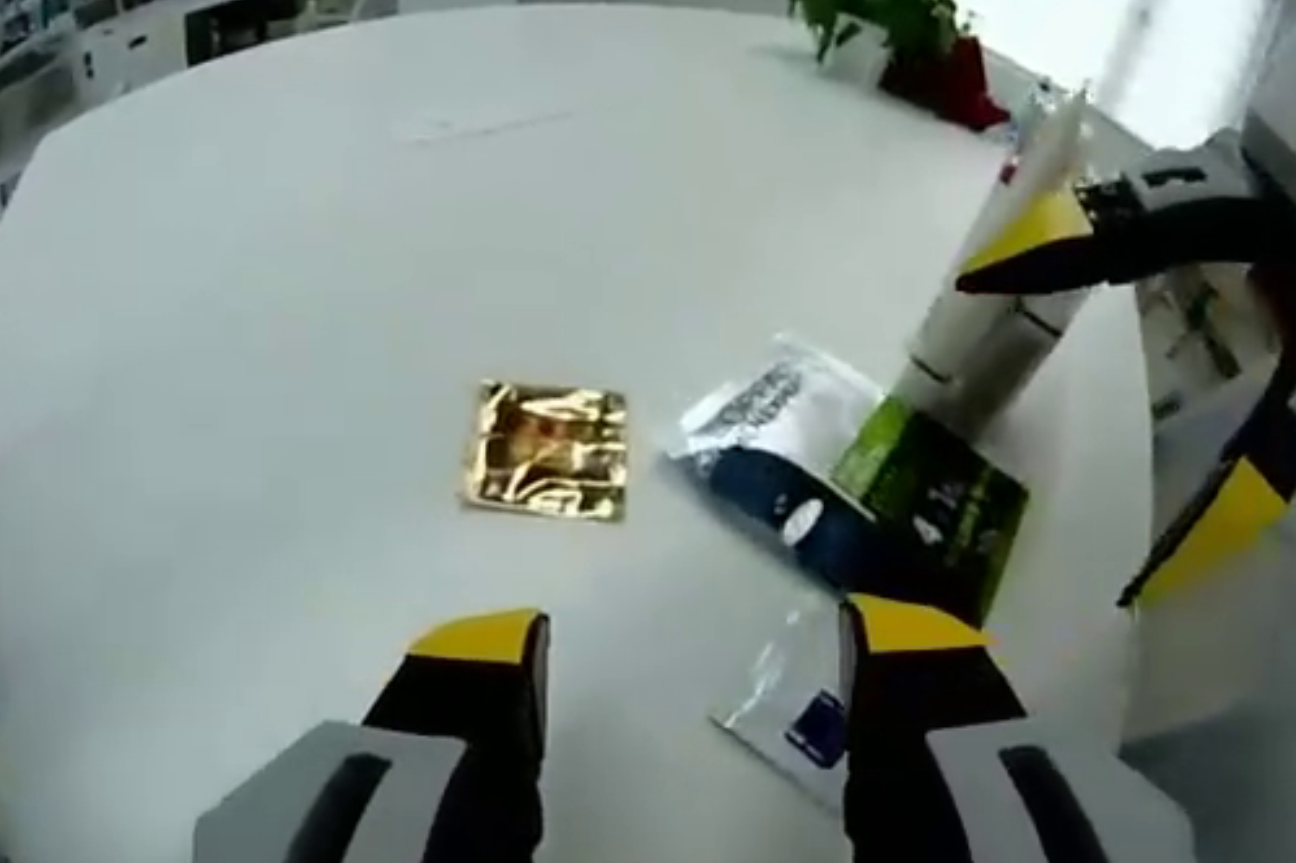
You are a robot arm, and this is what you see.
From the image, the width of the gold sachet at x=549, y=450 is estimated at six centimetres.
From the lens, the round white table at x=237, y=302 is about twenty-two centimetres away.
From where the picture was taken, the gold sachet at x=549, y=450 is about twenty-one centimetres away.
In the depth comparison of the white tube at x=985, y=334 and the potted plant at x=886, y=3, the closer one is the white tube.
